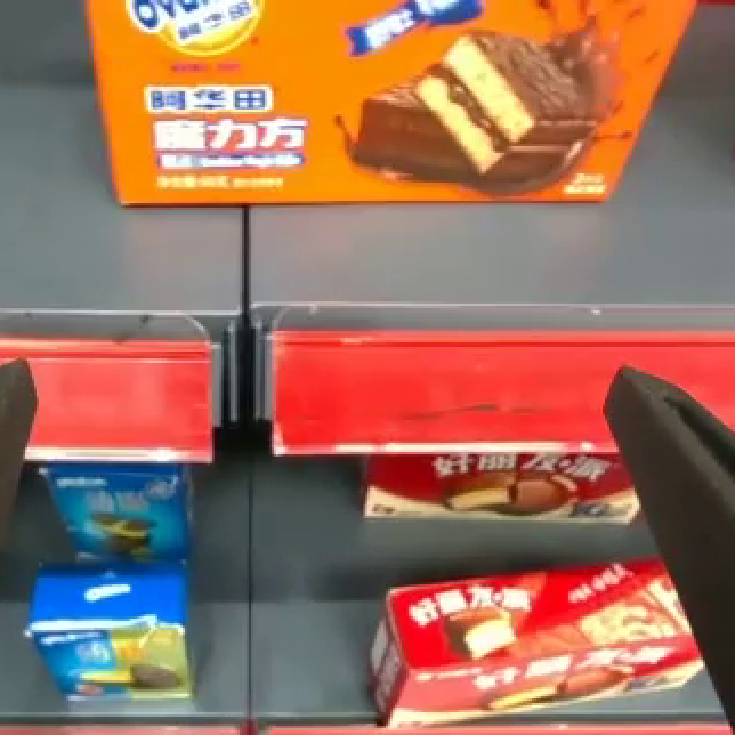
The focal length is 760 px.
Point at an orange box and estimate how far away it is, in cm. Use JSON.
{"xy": [288, 101], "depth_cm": 23.4}
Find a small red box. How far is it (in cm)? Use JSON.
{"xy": [546, 637], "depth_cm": 47.3}
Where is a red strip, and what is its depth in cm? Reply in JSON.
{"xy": [380, 389], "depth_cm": 23.4}
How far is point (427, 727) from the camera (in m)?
0.538
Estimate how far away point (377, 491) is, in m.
0.617
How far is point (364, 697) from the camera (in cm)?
54.9
